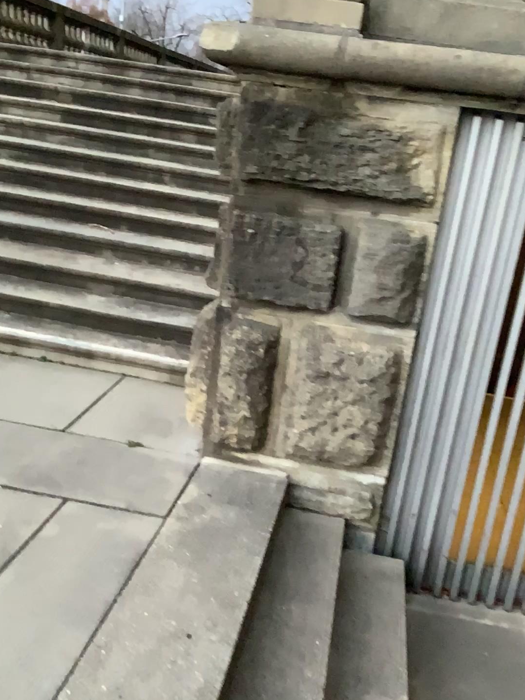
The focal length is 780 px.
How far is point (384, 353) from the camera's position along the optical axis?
10.5 ft

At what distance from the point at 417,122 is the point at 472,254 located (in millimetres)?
589

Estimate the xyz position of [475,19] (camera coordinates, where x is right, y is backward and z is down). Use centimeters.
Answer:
(82, -300, -126)

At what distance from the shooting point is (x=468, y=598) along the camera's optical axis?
356cm

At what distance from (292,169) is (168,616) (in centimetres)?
173

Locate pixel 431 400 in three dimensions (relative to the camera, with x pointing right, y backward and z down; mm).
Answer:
(741, -3364, 221)

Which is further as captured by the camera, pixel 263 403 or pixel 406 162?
pixel 263 403

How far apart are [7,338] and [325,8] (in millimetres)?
2678

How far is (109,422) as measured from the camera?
3737mm

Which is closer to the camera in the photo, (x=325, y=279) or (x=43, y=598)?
(x=43, y=598)

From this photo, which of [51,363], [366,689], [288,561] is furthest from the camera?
[51,363]

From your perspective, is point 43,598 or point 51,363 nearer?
point 43,598

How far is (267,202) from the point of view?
3.16 meters

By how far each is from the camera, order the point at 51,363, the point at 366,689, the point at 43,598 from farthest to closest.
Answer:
1. the point at 51,363
2. the point at 366,689
3. the point at 43,598

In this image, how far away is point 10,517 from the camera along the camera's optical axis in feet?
9.23

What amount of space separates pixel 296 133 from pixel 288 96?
0.45ft

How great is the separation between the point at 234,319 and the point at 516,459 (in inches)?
54.2

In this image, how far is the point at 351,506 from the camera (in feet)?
11.4

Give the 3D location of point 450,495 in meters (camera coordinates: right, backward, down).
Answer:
(0.86, -3.51, 0.67)

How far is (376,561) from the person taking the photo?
340 cm

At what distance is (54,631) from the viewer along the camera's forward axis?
2.23 m

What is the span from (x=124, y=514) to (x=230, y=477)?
0.58 m

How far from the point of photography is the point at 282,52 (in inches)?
115
